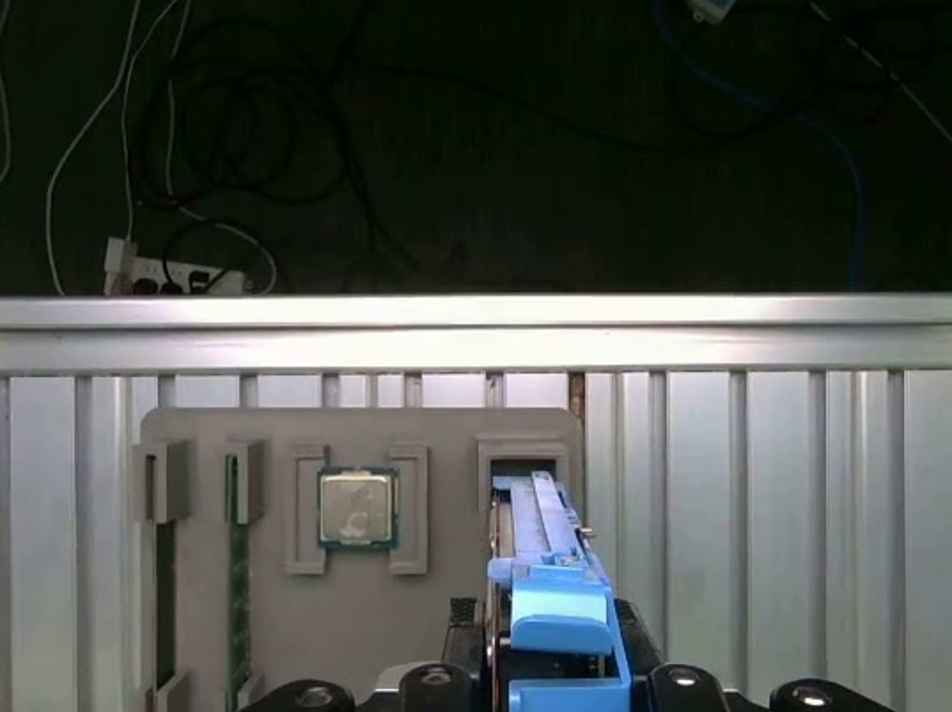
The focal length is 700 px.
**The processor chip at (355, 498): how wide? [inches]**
That'd be about 1.4 inches.

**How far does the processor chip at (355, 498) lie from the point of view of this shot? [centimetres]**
32.0 centimetres.

